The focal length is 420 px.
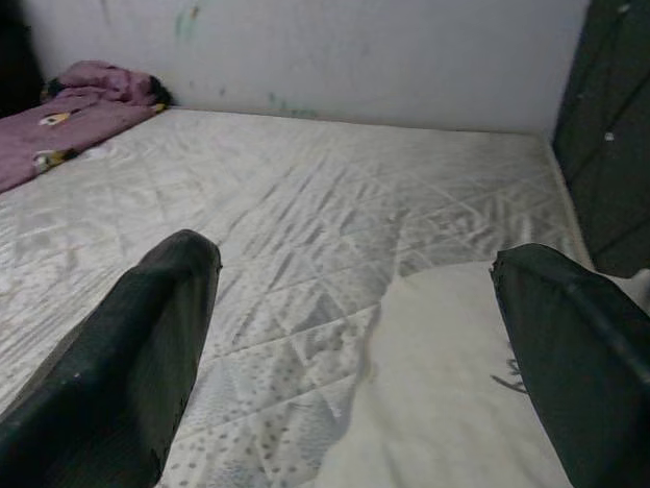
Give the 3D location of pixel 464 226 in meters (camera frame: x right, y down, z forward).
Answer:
(0.274, -0.034, 0.830)

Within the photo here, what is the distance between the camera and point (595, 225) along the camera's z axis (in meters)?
0.73

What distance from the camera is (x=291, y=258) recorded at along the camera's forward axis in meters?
0.77

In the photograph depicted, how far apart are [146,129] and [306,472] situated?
120.9cm

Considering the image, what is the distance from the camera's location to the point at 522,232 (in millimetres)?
804

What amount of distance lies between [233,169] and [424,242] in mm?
540

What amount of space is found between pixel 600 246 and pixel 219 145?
0.96m

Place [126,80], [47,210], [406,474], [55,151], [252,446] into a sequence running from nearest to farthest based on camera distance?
1. [406,474]
2. [252,446]
3. [47,210]
4. [55,151]
5. [126,80]

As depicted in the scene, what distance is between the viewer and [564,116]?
105.0 centimetres

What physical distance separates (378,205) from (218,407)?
0.53 meters

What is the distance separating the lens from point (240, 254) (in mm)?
775

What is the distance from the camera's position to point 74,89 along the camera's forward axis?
60.10 inches

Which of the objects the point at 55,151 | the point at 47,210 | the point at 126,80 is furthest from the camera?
the point at 126,80

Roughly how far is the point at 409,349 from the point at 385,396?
0.182ft

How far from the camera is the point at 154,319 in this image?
0.07m

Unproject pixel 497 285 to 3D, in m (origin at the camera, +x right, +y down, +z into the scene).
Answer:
(0.044, 0.010, 0.107)

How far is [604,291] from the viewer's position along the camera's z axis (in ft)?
0.24

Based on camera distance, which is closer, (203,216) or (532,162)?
(203,216)

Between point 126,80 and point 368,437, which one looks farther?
point 126,80

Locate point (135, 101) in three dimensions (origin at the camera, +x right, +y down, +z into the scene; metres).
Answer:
(-0.644, -0.486, 1.430)

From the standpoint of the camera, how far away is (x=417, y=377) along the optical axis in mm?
360

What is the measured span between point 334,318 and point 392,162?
56.5 cm

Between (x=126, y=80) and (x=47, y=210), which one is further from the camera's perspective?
(x=126, y=80)
